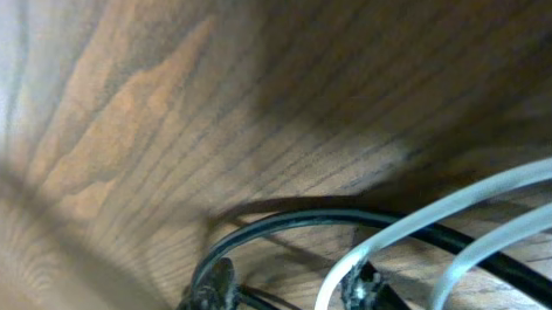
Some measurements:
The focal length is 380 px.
Query: How far from the camera would you say the spot at 102,138 is? Answer in cm. Answer in a sentence.
Result: I'd say 14.1cm.
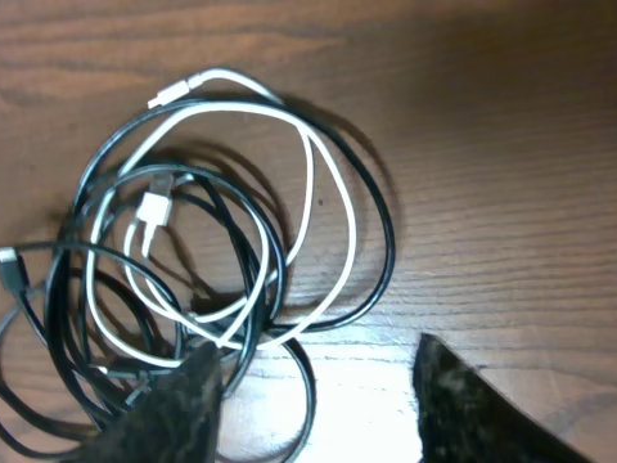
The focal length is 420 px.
Query: How far from the camera would you say the spot at 519,396 is? Answer in cm. Answer in a sentence.
Result: I'd say 20.0cm.
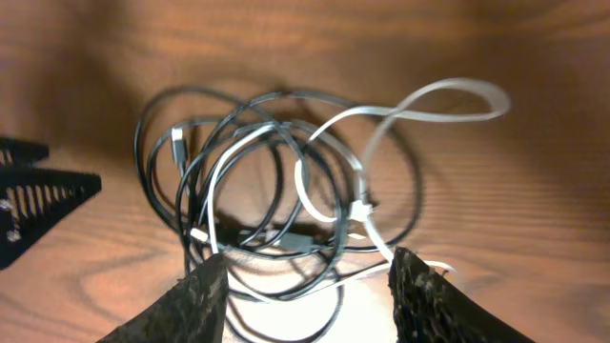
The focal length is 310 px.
Query: How far from the camera would you say the spot at 57,93 is? Answer in cm. Answer in a sentence.
Result: I'd say 29.7cm.
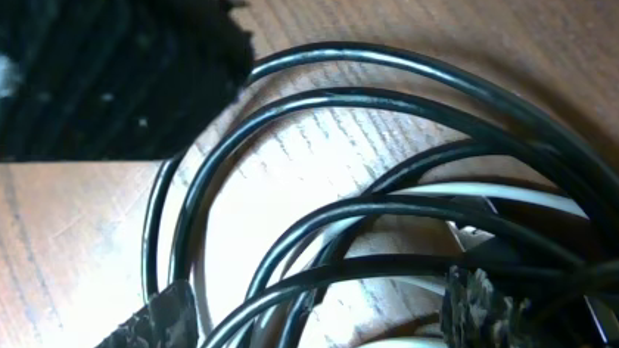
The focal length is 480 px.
Query: How far from the camera would you say the spot at 330,130 is? Answer in cm. Answer in a sentence.
Result: I'd say 12.9cm.
